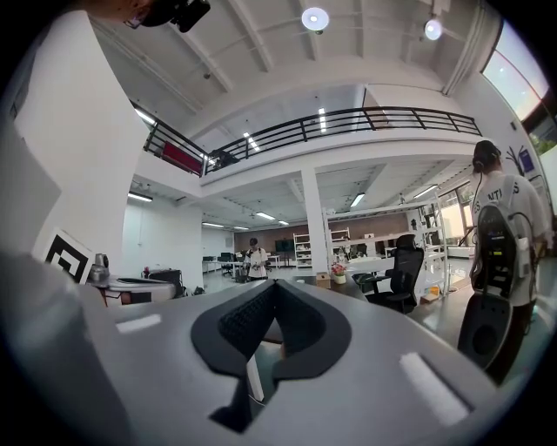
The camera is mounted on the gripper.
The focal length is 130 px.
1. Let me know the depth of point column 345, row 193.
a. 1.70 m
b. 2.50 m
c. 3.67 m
c. 3.67 m
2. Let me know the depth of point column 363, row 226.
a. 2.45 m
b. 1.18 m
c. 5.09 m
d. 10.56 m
c. 5.09 m
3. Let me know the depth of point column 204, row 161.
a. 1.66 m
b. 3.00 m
b. 3.00 m
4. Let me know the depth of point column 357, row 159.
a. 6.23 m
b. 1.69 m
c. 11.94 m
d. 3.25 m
b. 1.69 m
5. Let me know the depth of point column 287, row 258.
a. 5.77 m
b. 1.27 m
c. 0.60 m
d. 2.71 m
a. 5.77 m
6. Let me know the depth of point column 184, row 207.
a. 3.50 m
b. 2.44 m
a. 3.50 m
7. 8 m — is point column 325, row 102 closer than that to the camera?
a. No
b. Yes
b. Yes
